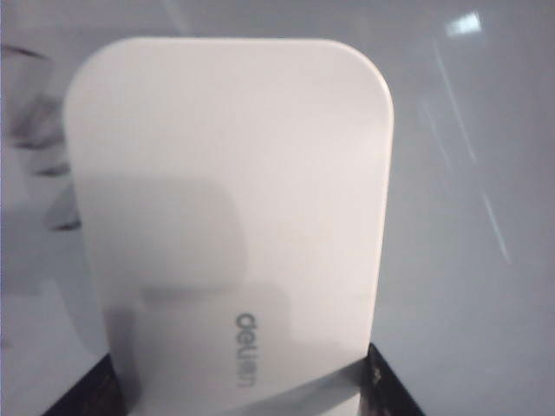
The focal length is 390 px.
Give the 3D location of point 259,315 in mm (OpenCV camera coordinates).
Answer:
(-5, 25, 92)

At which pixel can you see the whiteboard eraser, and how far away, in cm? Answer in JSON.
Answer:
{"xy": [230, 209], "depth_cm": 8.3}

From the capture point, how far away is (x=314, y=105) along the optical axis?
0.077 meters

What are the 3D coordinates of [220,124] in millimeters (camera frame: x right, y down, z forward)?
(-12, -16, 77)

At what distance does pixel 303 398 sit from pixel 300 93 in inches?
2.94

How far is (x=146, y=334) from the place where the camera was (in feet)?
0.297

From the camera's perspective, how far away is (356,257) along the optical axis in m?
0.089

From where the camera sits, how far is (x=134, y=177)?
7.8 centimetres

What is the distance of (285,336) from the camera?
9.4 cm

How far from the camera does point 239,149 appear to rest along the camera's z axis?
0.259ft

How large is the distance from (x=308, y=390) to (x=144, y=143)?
71 mm

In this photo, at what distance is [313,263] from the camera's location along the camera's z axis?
0.088m

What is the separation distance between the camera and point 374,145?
0.081 metres

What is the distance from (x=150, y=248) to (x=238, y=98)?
3.6 centimetres

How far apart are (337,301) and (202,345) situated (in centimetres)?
3.3
